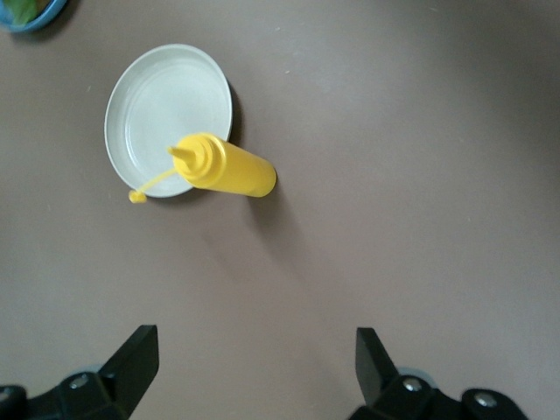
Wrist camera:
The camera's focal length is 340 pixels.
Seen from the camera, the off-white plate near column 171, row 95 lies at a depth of 45 centimetres.
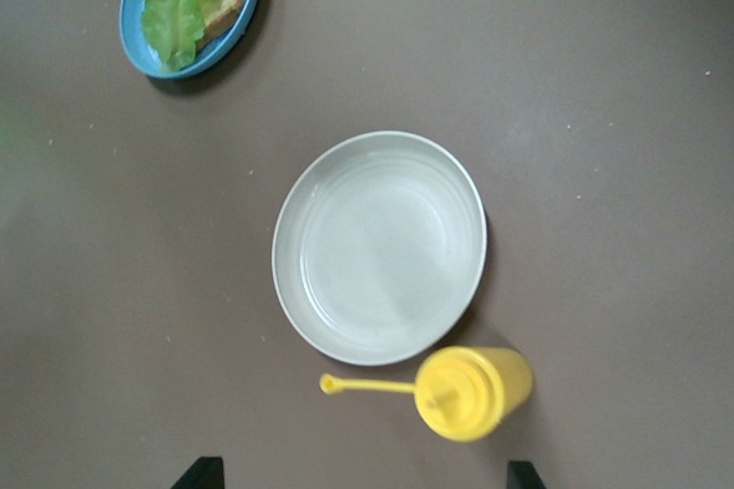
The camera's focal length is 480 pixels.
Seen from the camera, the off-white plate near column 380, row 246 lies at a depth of 42 centimetres.
